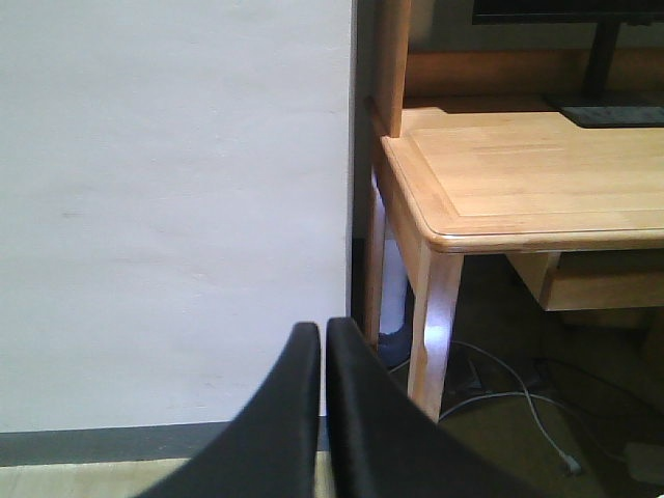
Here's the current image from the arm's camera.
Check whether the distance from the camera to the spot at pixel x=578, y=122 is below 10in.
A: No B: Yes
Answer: A
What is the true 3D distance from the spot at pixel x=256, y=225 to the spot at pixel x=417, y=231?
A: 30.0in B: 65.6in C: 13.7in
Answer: C
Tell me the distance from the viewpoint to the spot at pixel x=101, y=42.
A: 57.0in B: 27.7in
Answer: B
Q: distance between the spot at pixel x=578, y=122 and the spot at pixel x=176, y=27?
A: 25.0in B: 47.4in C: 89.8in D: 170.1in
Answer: A
